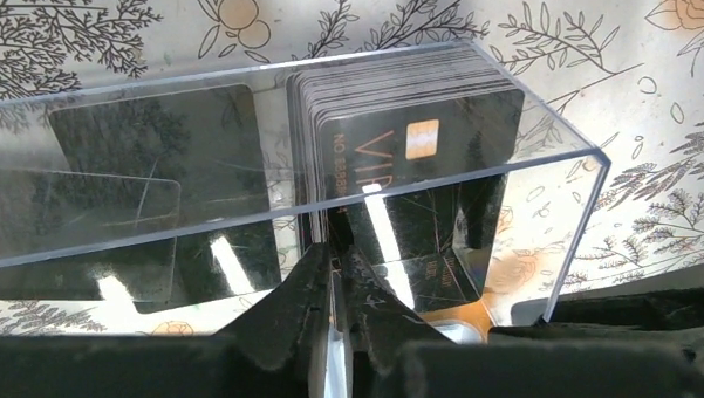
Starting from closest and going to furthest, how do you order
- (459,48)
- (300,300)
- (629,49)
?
(300,300) < (459,48) < (629,49)

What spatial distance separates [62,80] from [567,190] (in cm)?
18.7

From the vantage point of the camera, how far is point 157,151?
11.9 cm

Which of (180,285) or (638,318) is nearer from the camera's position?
(638,318)

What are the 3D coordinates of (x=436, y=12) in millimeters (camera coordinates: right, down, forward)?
(24, -54, 143)

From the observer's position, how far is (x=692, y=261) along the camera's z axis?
272 millimetres

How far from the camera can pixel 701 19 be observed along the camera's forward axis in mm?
169

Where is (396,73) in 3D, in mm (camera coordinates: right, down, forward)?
(12, -35, 138)

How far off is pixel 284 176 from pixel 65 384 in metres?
0.085

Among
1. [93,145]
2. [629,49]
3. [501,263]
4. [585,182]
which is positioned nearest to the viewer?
[93,145]

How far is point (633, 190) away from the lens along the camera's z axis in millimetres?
220

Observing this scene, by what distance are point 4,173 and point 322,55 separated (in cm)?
8.5

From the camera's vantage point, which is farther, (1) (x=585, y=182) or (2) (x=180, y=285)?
(1) (x=585, y=182)

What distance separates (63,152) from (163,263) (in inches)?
2.66

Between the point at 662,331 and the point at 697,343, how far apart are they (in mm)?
21

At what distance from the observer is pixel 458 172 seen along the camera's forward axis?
11.4 centimetres

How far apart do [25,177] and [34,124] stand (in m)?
0.019

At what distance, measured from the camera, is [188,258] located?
0.177m

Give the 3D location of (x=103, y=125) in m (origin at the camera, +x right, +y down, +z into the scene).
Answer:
(-0.062, -0.018, 0.124)

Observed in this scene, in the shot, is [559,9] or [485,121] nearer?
[485,121]

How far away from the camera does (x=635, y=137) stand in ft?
0.653

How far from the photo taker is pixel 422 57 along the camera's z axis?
0.476 feet

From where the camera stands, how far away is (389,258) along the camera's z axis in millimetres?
162
